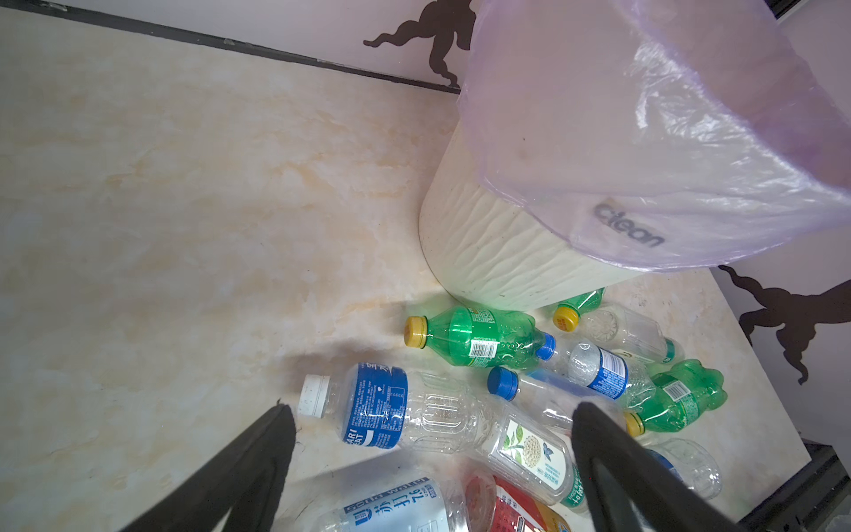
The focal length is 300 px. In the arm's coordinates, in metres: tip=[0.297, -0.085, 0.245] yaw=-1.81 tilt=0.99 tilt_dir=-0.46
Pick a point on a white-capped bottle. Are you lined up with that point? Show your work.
White-capped bottle: pixel (388, 407)
Spot straight below the gripper: (356, 423)
Offset right in the image ≈ 0.025 m
Offset up in the image ≈ 0.011 m
Image right, in the arm's axes = (cos(yaw), sin(yaw)) = (cos(-1.81), sin(-1.81)) = (-0.237, -0.972)
Image up, in the arm's axes = (-sin(yaw), cos(yaw)) = (0.972, -0.237)
Move = offset right * image right + offset up * image up = 0.025 * (-0.237, -0.972) + 0.011 * (0.972, -0.237) = (0.005, -0.027) m
New position = tip + move = (0.297, -0.085) + (0.005, -0.027) = (0.302, -0.112) m
Distance to move = sqrt(0.005^2 + (-0.027)^2) = 0.027 m
Lined up (within 0.02 m)? 0.027 >= 0.02, so no
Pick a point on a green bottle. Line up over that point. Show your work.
Green bottle: pixel (480, 337)
Spot straight below the gripper: (356, 423)
Offset right in the image ≈ 0.120 m
Offset up in the image ≈ 0.074 m
Image right, in the arm's axes = (cos(yaw), sin(yaw)) = (cos(-1.81), sin(-1.81)) = (-0.237, -0.972)
Image up, in the arm's axes = (-sin(yaw), cos(yaw)) = (0.972, -0.237)
Move = offset right * image right + offset up * image up = 0.120 * (-0.237, -0.972) + 0.074 * (0.972, -0.237) = (0.043, -0.134) m
New position = tip + move = (0.297, -0.085) + (0.043, -0.134) = (0.340, -0.219) m
Distance to move = sqrt(0.043^2 + (-0.134)^2) = 0.141 m
Already lined up (within 0.02 m)? 0.141 >= 0.02, so no
